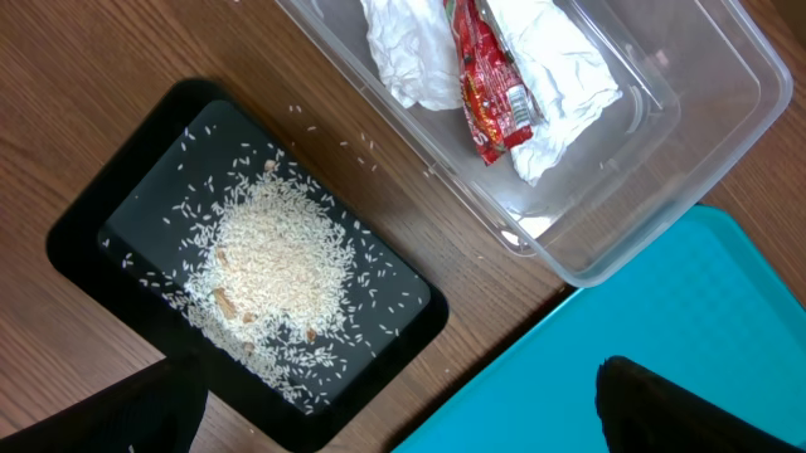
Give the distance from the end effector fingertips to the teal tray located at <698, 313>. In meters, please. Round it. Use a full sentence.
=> The distance separating the teal tray located at <698, 313> from the fingertips is 0.40 meters.
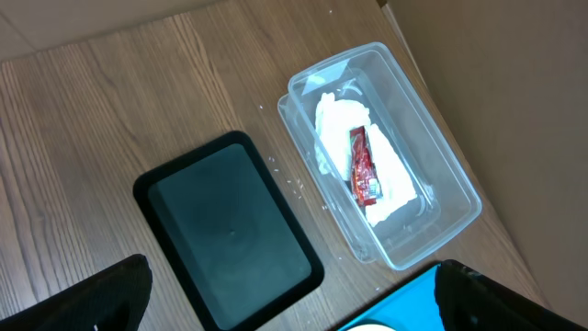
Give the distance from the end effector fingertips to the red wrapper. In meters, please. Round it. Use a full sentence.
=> The distance separating the red wrapper from the fingertips is 0.42 meters.
